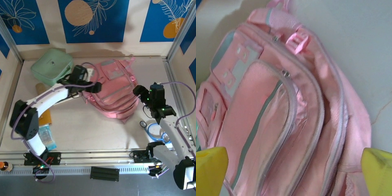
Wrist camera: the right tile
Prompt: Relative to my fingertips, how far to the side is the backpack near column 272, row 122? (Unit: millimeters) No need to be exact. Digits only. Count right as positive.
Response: -26

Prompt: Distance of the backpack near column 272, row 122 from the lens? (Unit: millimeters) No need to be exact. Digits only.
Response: 197

